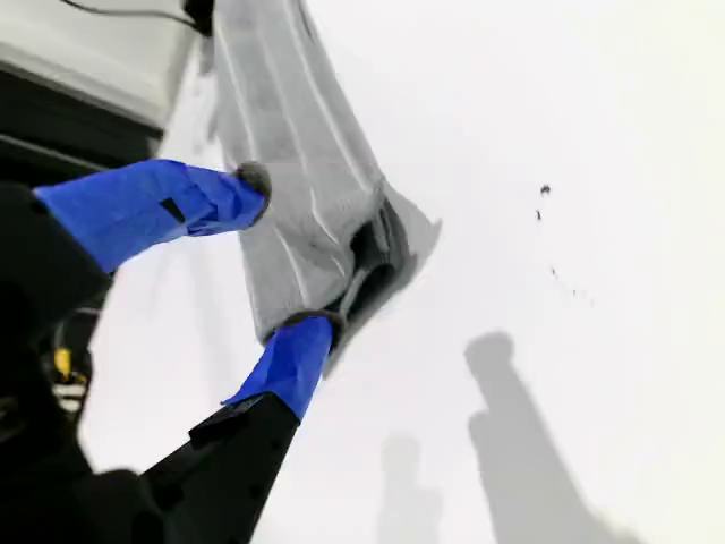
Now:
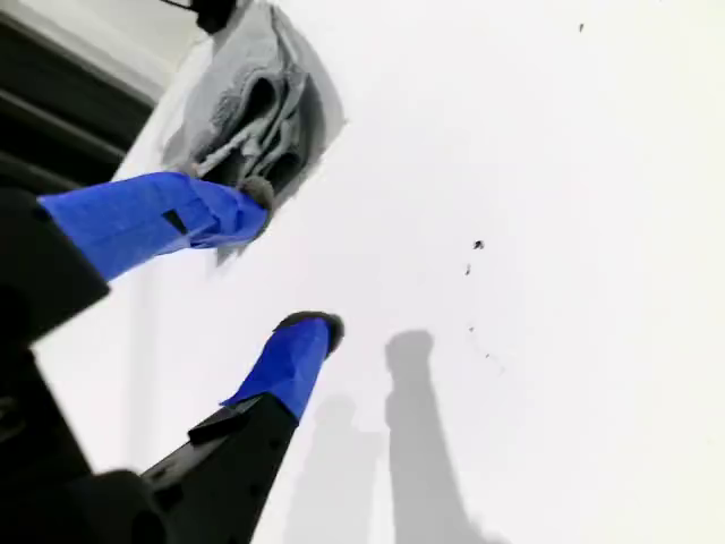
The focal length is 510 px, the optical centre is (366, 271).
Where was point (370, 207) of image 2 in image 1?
[423, 178]
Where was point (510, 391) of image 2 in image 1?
[606, 318]
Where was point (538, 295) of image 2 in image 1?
[617, 225]
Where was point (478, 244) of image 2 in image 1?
[545, 189]
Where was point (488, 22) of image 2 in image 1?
out of view
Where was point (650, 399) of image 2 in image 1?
out of view
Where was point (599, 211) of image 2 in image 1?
[665, 135]
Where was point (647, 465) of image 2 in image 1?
out of view
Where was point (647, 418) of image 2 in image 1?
out of view
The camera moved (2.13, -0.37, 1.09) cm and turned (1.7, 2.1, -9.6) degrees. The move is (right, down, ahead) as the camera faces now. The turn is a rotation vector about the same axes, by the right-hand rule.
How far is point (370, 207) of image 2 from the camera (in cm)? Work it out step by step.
Same point in image 1: (423, 178)
Lens distortion: small
Corrected for the turn = (423, 178) rotated by (-1.7, -2.1, 9.6) degrees = (417, 203)
Shift in x = 417 − 370 = 47 px
Pixels from centre = 417 − 366 = 51 px
Depth = (focal length × move right − pixels from centre × move ahead) / shift = (510 × 2.13 − 51 × 1.09) / 47 = (1086.3 − 55.59) / 47 = 1030.71 / 47 = 21.9 cm
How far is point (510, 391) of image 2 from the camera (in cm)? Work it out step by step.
Same point in image 1: (606, 318)
Lens distortion: small
Corrected for the turn = (606, 318) rotated by (-1.7, -2.1, 9.6) degrees = (572, 370)
Shift in x = 572 − 510 = 62 px
Pixels from centre = 572 − 366 = 206 px
Depth = (focal length × move right − pixels from centre × move ahead) / shift = (510 × 2.13 − 206 × 1.09) / 62 = (1086.3 − 224.54) / 62 = 861.76 / 62 = 13.9 cm
